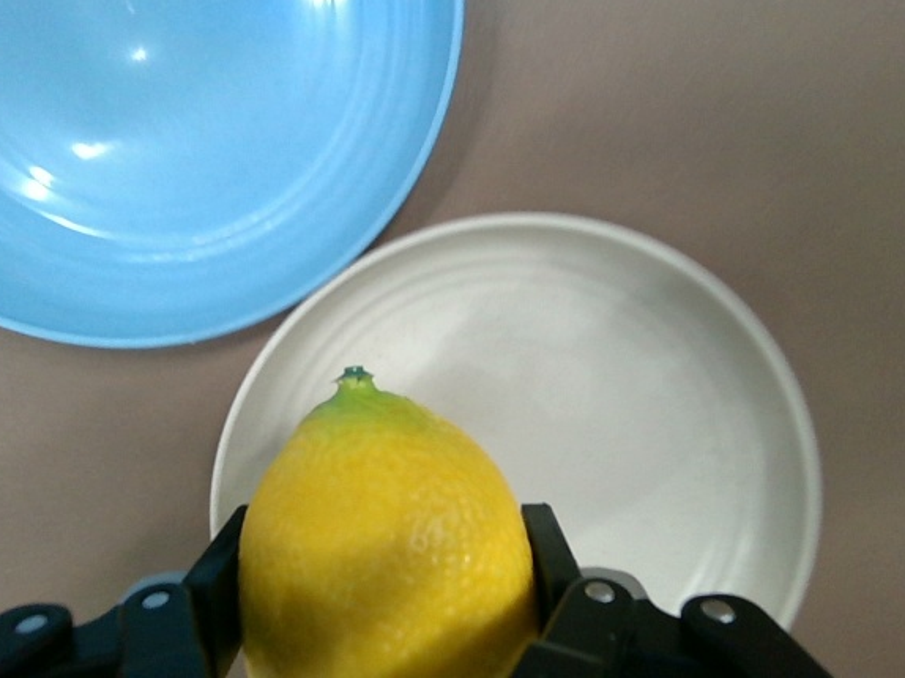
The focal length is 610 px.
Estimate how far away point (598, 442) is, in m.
0.225
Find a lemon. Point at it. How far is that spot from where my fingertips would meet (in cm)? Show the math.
Where the fingertips would meet: at (395, 524), depth ~ 16.4 cm
Lemon: at (385, 547), depth ~ 11.7 cm
Ahead = object depth - fingertip depth = 11.7 - 16.4 = -4.7 cm
Right of the fingertips ~ 0.1 cm
Down from the fingertips ~ -1.2 cm
Total distance = sqrt(ahead**2 + right**2 + down**2) = sqrt((-4.7)**2 + 0.1**2 + (-1.2)**2) = 4.9 cm
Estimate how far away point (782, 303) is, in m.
0.230
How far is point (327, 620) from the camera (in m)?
0.113
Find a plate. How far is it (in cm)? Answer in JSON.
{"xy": [182, 119], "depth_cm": 20.7}
